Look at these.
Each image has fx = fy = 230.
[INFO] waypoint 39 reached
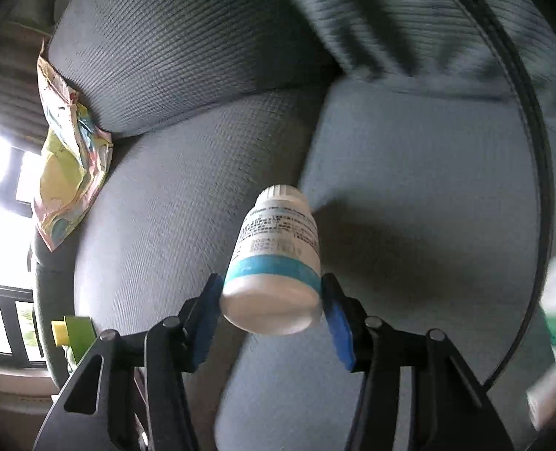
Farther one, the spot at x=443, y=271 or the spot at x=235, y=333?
My answer is the spot at x=235, y=333.
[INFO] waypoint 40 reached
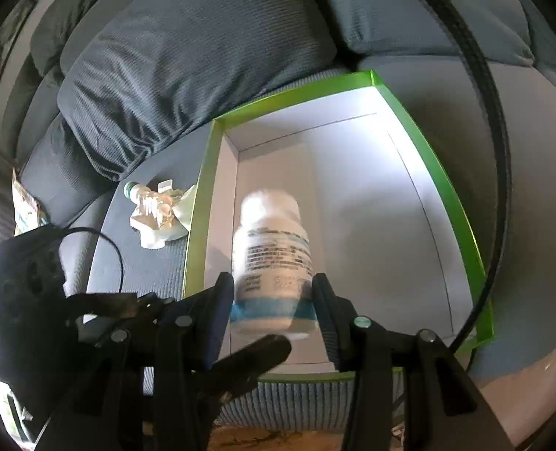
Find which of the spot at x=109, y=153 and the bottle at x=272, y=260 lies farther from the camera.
It's the spot at x=109, y=153.
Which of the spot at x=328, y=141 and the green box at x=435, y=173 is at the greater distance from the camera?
Probably the spot at x=328, y=141.
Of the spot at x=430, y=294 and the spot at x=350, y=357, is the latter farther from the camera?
No.
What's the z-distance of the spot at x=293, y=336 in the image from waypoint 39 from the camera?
Roughly 0.165 metres.
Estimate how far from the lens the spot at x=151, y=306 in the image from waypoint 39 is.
The depth is 0.249 metres.
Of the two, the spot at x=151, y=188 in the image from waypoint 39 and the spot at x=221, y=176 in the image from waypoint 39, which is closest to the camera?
It's the spot at x=221, y=176 in the image from waypoint 39.
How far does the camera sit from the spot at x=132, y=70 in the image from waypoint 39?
About 0.202 metres from the camera.
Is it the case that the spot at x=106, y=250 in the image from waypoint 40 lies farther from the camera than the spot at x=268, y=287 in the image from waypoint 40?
Yes.
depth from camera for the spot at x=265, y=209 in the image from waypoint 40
Close to 0.133 metres.
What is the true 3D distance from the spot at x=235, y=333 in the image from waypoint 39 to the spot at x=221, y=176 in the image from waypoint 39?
~0.159 metres
